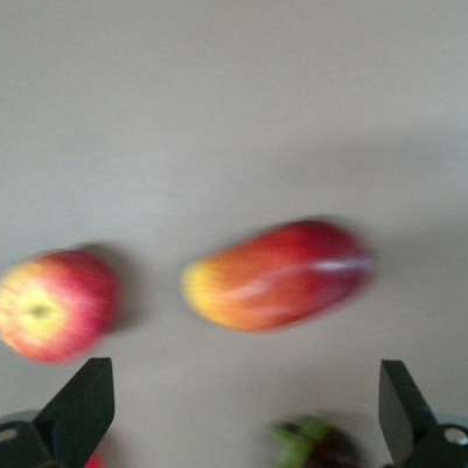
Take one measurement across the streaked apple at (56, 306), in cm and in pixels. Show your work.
Real size ≈ 6.7 cm
Edge pixels: (35, 256), (76, 354)
Size in pixels = sqrt((76 - 35)^2 + (354 - 256)^2) = 106 px
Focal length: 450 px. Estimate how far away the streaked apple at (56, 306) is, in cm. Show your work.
Depth = focal length * real size / size in pixels = 450 * 6.7 / 106 = 28.4 cm
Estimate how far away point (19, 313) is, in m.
0.28
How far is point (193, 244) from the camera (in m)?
0.34
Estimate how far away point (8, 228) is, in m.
0.34
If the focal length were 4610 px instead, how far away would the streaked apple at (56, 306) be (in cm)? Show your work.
Depth = focal length * real size / size in pixels = 4610 * 6.7 / 106 = 291.4 cm
